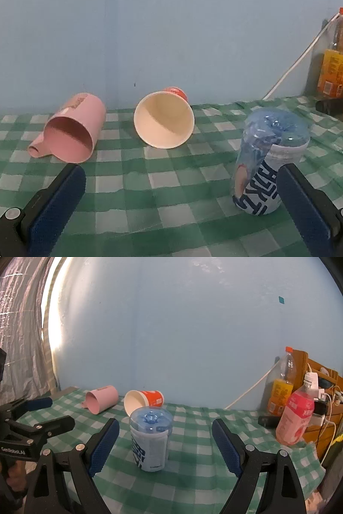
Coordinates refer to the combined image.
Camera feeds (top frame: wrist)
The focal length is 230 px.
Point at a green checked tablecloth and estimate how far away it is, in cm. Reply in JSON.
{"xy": [151, 204], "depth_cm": 23.7}
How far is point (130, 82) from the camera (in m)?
0.450
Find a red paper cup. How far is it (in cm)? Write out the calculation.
Position in the image: (165, 120)
Edge pixels: (134, 126), (193, 114)
Span in pixels = √((193 - 134)² + (126 - 114)²) = 60 px
True span ≈ 9.1 cm
Depth = focal length · true span / span in pixels = 230 · 9.1 / 60 = 34.9 cm
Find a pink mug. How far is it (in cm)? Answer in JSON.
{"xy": [73, 133], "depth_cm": 31.4}
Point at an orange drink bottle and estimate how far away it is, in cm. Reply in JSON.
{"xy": [336, 58], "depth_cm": 49.3}
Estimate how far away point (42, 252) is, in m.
0.056
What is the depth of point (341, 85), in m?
0.507
